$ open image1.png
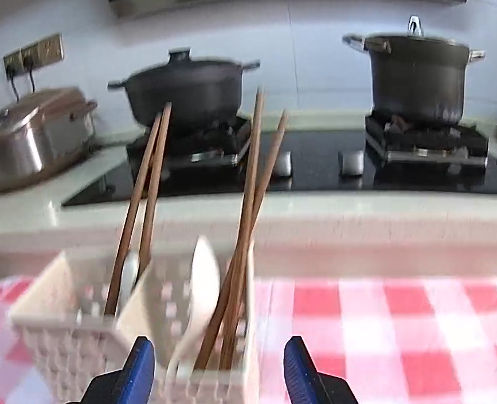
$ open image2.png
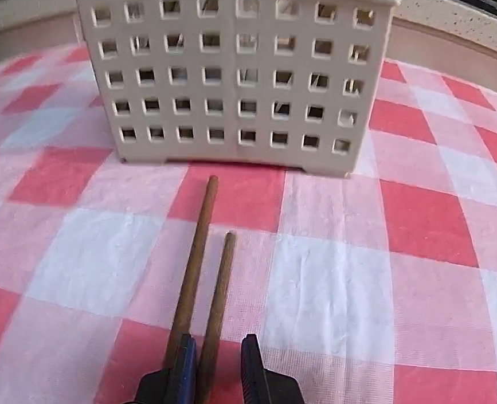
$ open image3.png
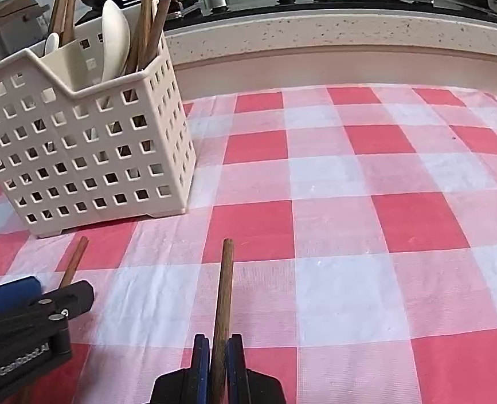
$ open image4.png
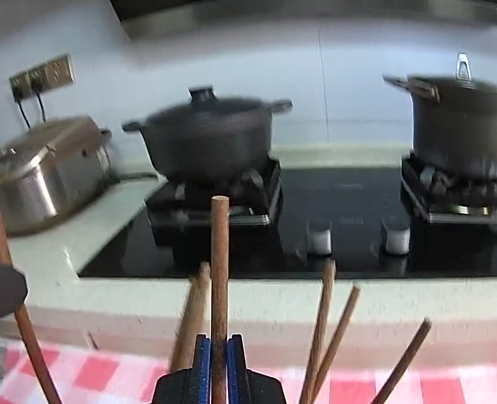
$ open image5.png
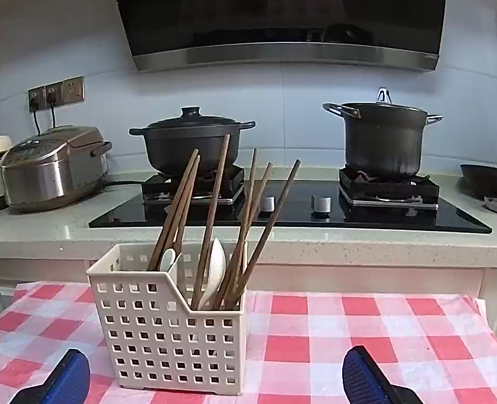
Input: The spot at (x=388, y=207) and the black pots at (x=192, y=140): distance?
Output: 44.7 cm
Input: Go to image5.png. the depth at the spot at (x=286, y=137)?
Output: 110.5 cm
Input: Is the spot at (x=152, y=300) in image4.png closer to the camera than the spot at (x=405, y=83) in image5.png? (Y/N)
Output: Y
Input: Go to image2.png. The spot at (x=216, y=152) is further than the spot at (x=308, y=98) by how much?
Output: 3.0 cm
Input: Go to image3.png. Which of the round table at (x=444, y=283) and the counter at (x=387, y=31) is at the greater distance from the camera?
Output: the counter
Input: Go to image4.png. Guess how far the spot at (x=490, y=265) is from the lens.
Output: 39.1 cm
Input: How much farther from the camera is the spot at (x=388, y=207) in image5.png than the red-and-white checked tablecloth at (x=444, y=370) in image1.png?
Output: 46.3 cm
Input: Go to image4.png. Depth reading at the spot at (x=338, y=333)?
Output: 17.7 cm
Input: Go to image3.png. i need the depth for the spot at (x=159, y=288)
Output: 19.9 cm
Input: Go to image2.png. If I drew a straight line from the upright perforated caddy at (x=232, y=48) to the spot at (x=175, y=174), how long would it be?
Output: 8.1 cm
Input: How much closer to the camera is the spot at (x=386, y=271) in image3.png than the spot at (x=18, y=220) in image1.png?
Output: 32.9 cm
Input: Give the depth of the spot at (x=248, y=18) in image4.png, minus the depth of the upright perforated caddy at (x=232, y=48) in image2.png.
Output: 63.5 cm
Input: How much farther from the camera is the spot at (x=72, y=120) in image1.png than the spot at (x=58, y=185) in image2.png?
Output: 59.5 cm
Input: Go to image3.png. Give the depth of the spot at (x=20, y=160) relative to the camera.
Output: 22.0 cm
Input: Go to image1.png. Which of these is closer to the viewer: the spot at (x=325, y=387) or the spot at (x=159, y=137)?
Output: the spot at (x=325, y=387)
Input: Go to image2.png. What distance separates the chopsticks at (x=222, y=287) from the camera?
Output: 14.7 cm
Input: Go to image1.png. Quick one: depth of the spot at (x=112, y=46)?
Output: 92.3 cm
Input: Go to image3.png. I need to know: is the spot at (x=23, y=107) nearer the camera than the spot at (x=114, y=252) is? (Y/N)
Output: Y
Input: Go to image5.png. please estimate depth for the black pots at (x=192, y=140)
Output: 75.6 cm
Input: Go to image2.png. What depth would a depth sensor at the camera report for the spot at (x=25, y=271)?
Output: 15.0 cm
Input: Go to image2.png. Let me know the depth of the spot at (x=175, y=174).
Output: 20.2 cm
